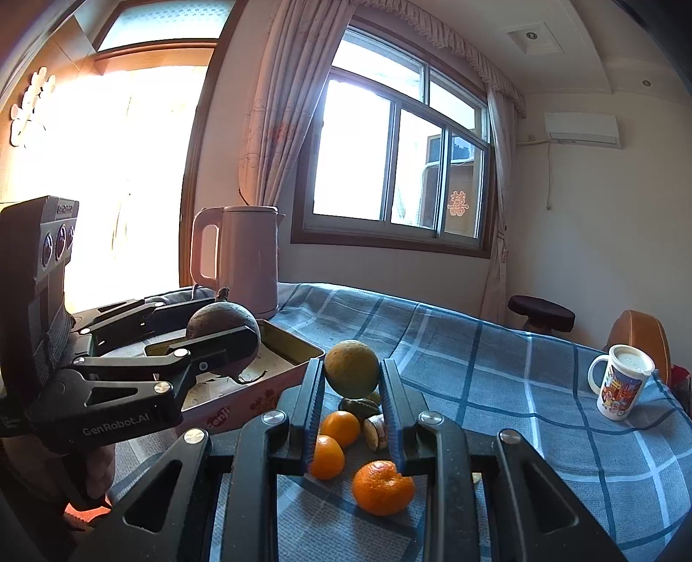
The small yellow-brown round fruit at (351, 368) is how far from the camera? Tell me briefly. About 10.8 centimetres.
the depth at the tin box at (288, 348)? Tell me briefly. Depth: 37.3 centimetres.
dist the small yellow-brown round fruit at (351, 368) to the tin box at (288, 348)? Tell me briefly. Close to 28.3 centimetres.
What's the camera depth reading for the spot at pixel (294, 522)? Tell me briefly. Roughly 13.9 centimetres from the viewpoint.
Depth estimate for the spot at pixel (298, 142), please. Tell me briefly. Maybe 102.0 centimetres.
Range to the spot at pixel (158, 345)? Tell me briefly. Somewhere near 27.8 centimetres.
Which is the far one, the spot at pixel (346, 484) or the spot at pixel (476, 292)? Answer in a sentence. That would be the spot at pixel (476, 292).
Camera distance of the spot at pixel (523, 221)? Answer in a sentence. The spot at pixel (523, 221) sits about 208.2 centimetres away.
